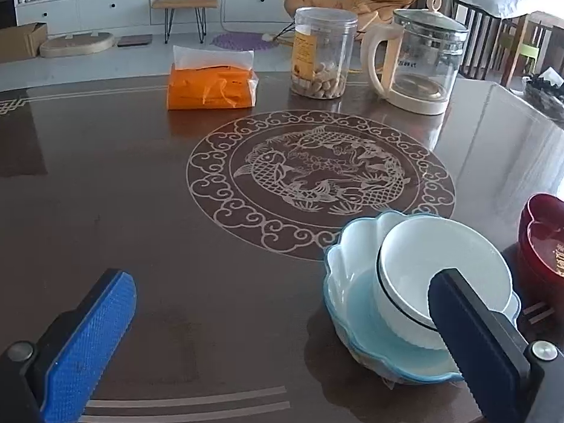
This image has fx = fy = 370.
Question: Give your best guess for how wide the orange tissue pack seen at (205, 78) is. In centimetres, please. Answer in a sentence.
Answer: From the image, the width of the orange tissue pack seen at (205, 78) is estimated at 9.5 cm.

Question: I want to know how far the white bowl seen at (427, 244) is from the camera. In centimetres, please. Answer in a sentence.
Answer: The estimated depth of the white bowl seen at (427, 244) from the camera is 29.5 cm.

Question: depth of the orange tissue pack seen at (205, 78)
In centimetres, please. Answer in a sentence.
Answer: Looking through the camera, the orange tissue pack seen at (205, 78) is about 59.1 cm away.

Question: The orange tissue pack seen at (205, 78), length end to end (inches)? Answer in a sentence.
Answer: At its longest, the orange tissue pack seen at (205, 78) measures roughly 5.7 in.

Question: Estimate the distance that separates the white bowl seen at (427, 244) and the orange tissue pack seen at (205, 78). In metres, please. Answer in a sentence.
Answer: The distance separating the white bowl seen at (427, 244) and the orange tissue pack seen at (205, 78) is roughly 0.440 m.

